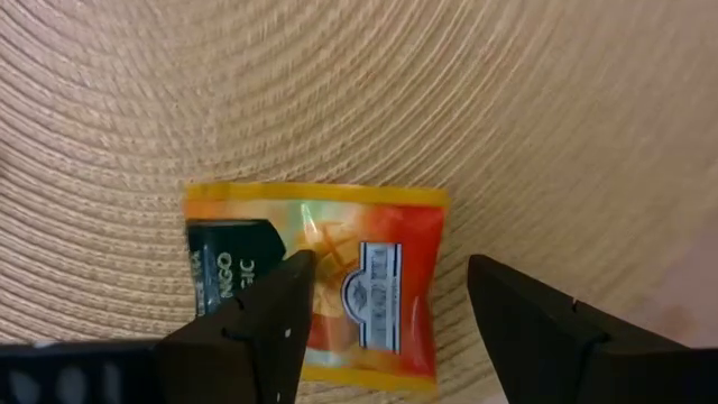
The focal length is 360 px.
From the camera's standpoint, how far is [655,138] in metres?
0.107

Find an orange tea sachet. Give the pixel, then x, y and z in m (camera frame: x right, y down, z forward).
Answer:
(325, 275), at (-0.011, 0.022, 0.114)

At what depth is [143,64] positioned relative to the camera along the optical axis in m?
0.107

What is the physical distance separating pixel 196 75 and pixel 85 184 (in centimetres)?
5.2

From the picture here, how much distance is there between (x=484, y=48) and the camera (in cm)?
10.3

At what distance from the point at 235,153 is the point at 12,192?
7.5cm

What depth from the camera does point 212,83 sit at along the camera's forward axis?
0.354 feet

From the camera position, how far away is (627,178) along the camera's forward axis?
11.0 centimetres

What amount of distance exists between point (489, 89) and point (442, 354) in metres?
0.087

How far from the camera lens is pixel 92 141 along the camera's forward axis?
0.113m

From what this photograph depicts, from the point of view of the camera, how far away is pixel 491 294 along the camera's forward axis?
0.296ft

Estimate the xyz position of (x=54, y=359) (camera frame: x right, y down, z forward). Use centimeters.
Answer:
(-3.0, 1.5, 3.5)

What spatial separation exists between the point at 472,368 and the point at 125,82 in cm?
14.5

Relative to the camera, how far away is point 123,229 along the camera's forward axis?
0.119 metres

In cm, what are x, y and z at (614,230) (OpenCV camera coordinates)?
(7.9, 0.8, 11.3)
